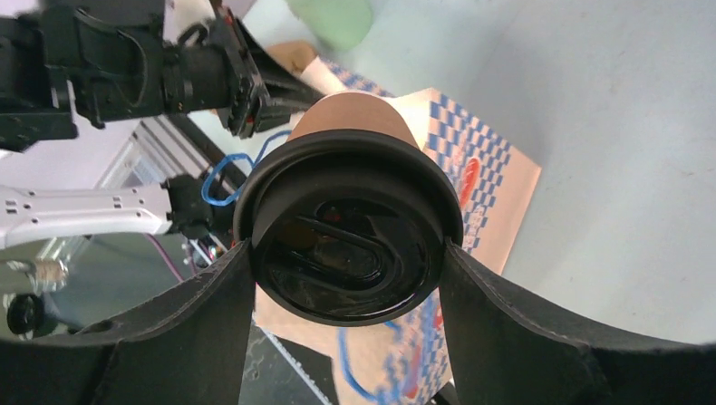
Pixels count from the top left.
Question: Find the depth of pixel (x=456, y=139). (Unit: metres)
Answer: Close to 0.34 metres.

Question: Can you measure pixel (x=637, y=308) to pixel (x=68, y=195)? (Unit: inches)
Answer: approx 28 inches

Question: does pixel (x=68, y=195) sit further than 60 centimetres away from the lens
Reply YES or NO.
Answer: NO

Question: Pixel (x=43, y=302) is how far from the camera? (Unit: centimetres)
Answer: I'd estimate 82 centimetres.

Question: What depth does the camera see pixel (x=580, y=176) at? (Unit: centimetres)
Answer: Pixel (x=580, y=176) sits about 51 centimetres away.

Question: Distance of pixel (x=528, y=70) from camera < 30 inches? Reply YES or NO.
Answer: YES

